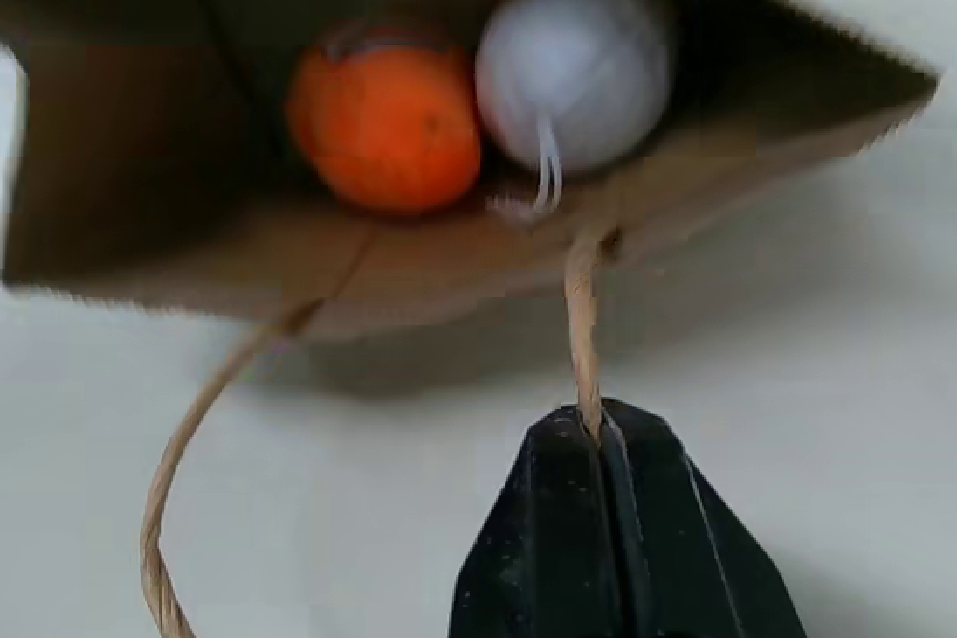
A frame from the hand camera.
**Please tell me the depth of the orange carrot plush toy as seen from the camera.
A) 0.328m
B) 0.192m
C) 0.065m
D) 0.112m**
B

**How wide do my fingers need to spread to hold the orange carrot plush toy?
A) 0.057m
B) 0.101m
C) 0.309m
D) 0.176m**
A

